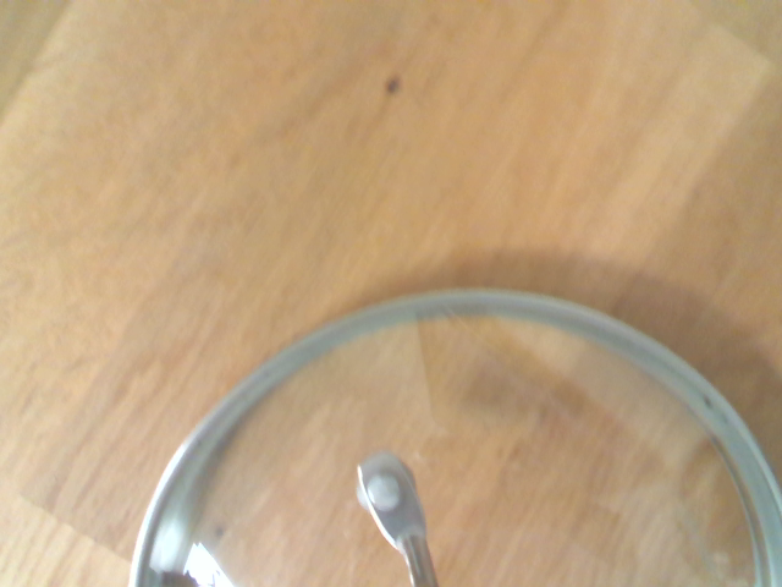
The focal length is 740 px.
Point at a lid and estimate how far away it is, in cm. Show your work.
Pixel: (563, 449)
Edges: (190, 439), (752, 439)
Span in the image = 752 - 190 = 562 px
True span: about 14.7 cm
Distance from the camera = focal length * true span / span in the image = 740 * 14.7 / 562 = 19.4 cm
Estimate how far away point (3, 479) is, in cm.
19.5
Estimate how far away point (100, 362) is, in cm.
19.2
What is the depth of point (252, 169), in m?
0.19
